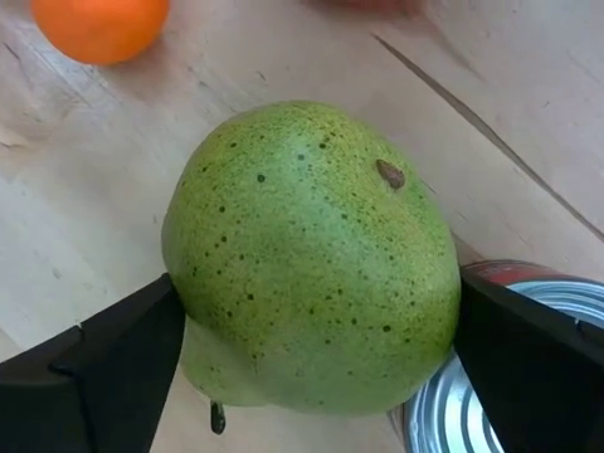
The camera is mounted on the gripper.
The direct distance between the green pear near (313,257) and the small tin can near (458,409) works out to 2.9 inches.
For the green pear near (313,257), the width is 2.5 inches.
